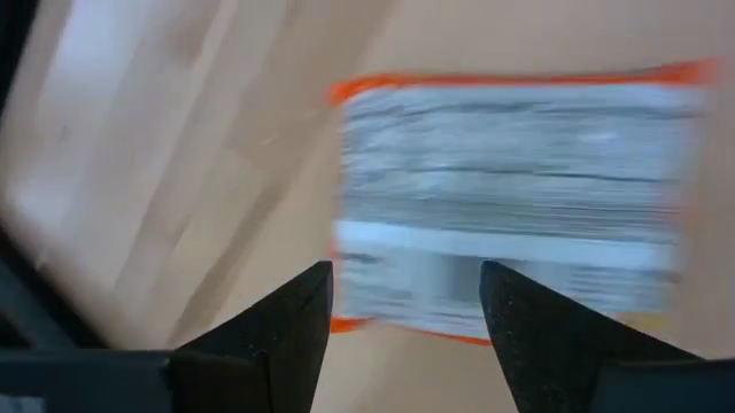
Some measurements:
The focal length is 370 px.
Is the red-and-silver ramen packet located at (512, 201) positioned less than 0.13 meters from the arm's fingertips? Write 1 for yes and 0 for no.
1
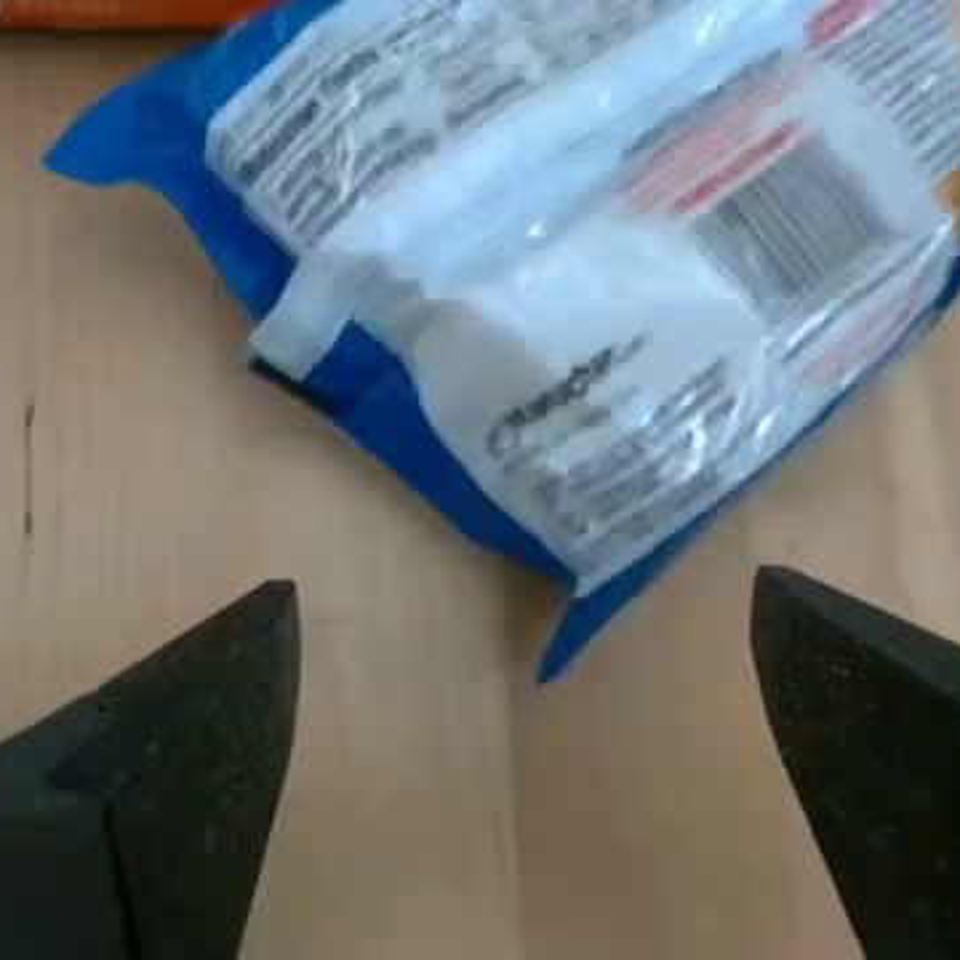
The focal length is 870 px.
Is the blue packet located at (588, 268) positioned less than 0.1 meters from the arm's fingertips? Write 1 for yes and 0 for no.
1
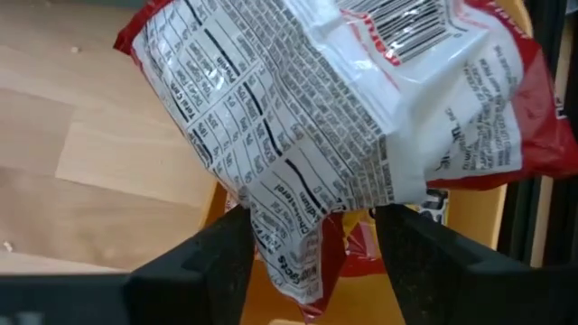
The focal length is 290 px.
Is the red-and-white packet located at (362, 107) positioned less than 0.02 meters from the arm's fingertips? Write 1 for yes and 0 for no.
0
